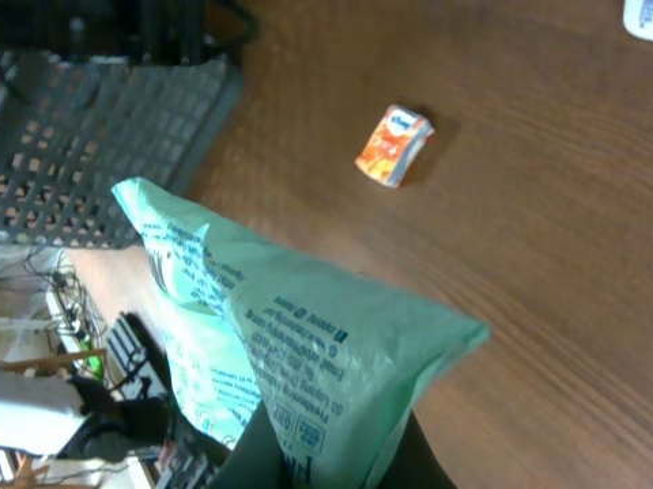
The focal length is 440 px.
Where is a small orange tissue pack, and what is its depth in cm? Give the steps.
Pixel: (404, 129)
Edge pixels: (372, 178), (415, 113)
Size in the image = sqrt((415 - 372)^2 + (178 - 113)^2) = 78 px
Real size ≈ 7.8 cm
Distance from the camera = focal length * real size / size in the image = 440 * 7.8 / 78 = 44.0 cm
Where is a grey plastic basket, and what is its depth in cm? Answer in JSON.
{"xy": [18, 155], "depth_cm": 51.2}
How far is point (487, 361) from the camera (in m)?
0.390
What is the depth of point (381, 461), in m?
0.062
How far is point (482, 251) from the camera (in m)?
0.411
